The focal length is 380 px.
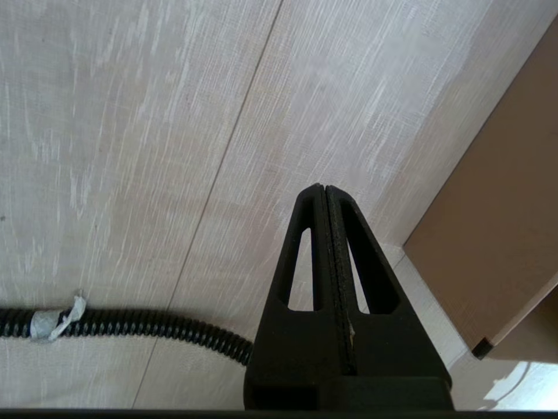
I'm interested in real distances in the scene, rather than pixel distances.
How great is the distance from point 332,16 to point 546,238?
0.18m

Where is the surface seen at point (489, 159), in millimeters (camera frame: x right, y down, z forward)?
(152, -36, 267)

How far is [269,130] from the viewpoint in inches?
9.67

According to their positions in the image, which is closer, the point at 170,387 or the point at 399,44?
the point at 399,44

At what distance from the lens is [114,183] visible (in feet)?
0.80

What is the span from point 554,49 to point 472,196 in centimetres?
10.7

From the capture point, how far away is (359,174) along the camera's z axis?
0.916 ft

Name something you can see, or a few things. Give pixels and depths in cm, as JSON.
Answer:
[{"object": "shoebox", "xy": [529, 192], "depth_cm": 23.4}]

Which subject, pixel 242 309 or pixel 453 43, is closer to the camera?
pixel 453 43

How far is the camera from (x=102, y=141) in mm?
227

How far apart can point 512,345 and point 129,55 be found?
1.038 ft

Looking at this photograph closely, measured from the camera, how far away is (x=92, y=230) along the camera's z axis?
26.1 centimetres

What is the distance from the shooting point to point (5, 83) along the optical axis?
20.1 centimetres

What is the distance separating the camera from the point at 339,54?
226 mm

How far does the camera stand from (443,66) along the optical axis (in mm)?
244

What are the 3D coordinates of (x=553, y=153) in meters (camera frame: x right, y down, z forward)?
(0.168, -0.034, 0.224)

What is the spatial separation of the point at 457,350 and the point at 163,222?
0.40 meters

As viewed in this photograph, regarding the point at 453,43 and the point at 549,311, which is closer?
the point at 453,43
